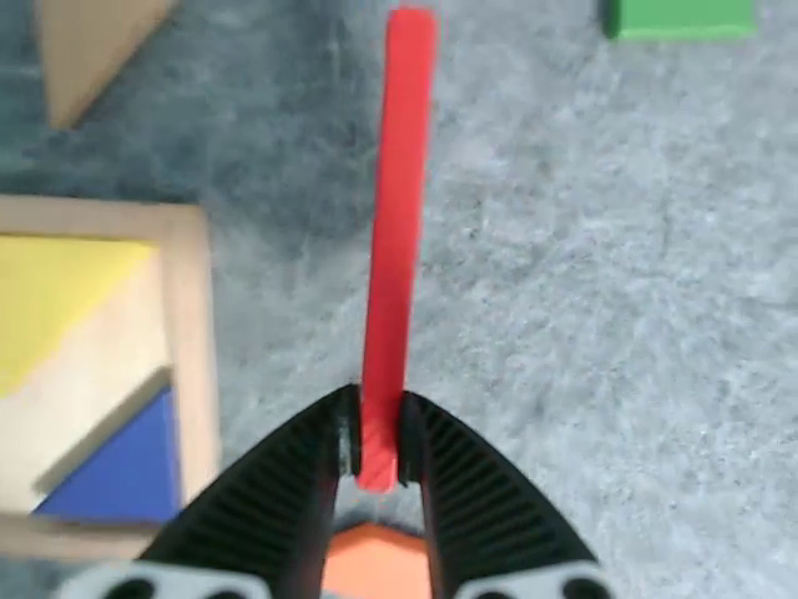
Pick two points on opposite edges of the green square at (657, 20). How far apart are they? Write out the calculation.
True size ≈ 4.0 cm
Opposite edges: (599, 20), (754, 20)
Apparent size = 754 - 599 = 155 px
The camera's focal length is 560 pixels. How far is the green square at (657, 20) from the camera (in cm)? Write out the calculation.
Depth = focal length * true size / apparent size = 560 * 4.0 / 155 = 14.5 cm
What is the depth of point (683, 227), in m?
0.171
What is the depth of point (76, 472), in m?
0.181
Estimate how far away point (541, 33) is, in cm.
15.6
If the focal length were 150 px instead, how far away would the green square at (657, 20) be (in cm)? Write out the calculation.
Depth = focal length * true size / apparent size = 150 * 4.0 / 155 = 3.9 cm
